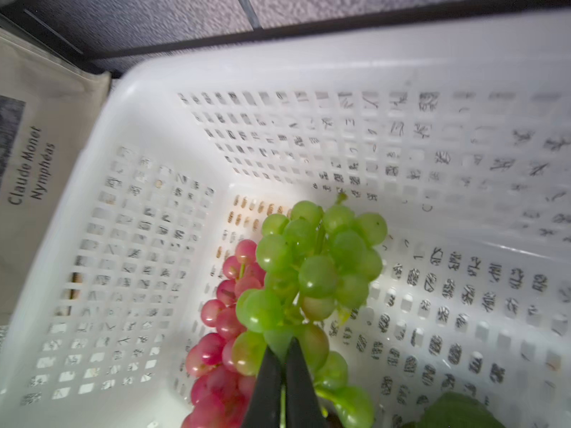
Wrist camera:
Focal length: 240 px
The camera is separated from the white basket at (89,186) by 6 inches.
The surface at (144,396) lies at roughly 8 inches from the camera.
Ranking the surface at (148,193) and the surface at (33,95) by depth, the farther comes out as the surface at (33,95).
The white basket at (89,186) and the surface at (144,396) sit about 6 inches from each other.
Between the surface at (254,162) and the surface at (173,64), the more distant from the lens is the surface at (254,162).
Looking through the camera, the surface at (445,203) is about 5 inches away.
From the lens, the surface at (413,314) is about 6 inches away.
